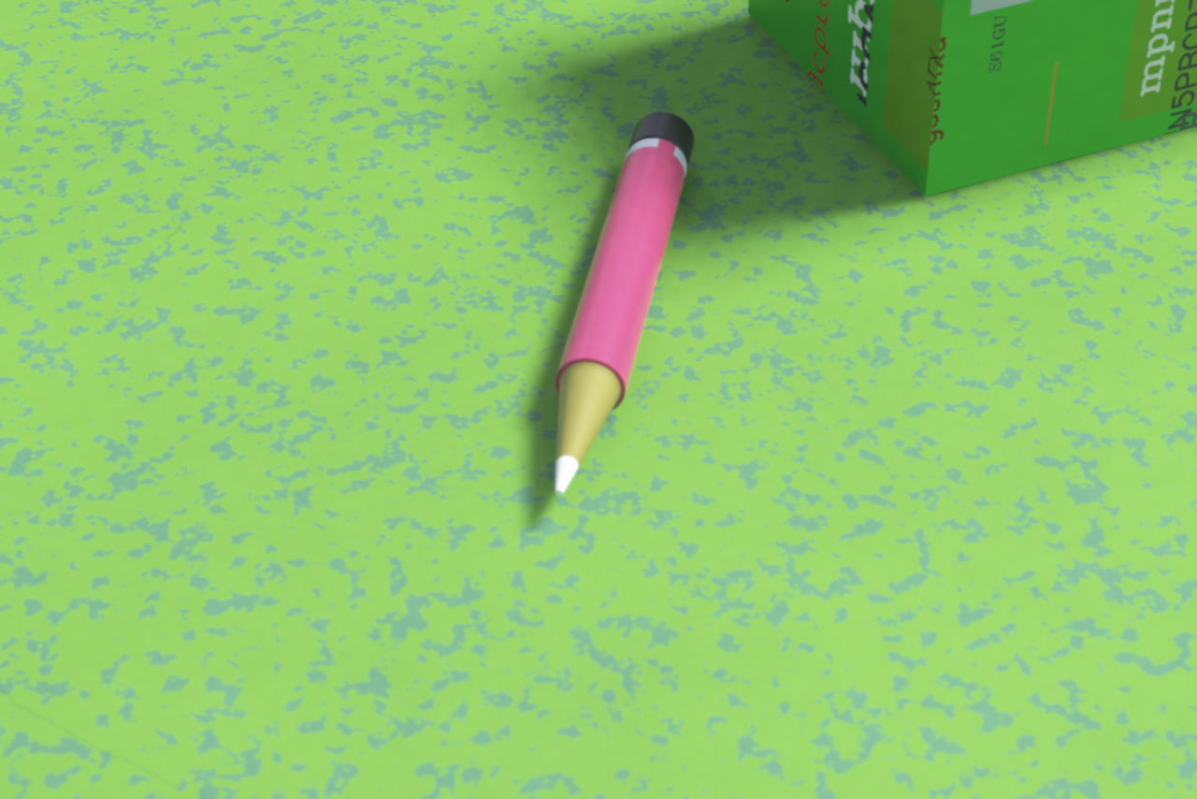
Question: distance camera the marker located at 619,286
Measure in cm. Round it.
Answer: 36 centimetres

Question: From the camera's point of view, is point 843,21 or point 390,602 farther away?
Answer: Point 843,21

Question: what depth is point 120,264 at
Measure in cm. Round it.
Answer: 39 centimetres

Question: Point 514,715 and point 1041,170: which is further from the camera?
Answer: Point 1041,170

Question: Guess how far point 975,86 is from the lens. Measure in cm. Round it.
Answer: 39 centimetres

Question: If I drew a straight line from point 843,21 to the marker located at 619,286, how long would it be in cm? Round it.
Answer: 8 centimetres

